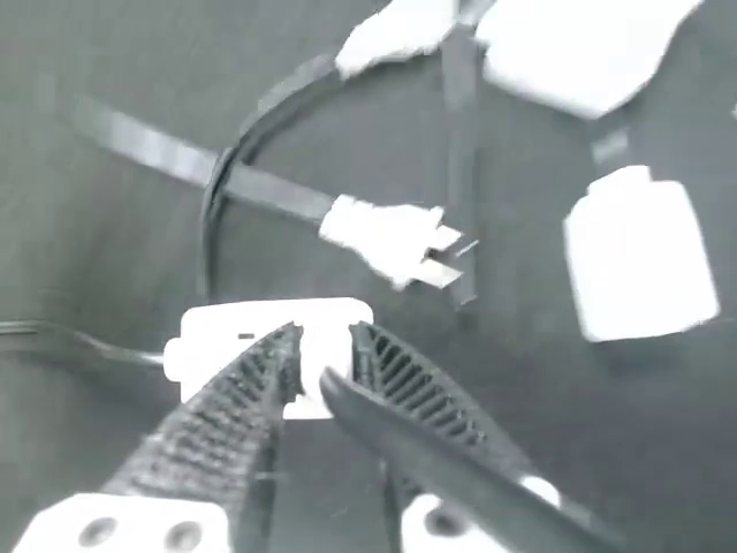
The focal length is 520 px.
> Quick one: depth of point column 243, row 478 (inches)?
3.3 in or so.
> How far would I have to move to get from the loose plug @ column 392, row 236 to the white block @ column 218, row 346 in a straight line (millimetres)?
Somewhere around 75 mm.
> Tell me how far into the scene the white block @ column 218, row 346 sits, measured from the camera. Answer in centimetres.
It's roughly 14.5 cm from the lens.
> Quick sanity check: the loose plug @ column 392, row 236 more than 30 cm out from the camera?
nope
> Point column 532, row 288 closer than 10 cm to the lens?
nope
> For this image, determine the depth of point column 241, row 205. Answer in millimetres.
The depth is 208 mm.
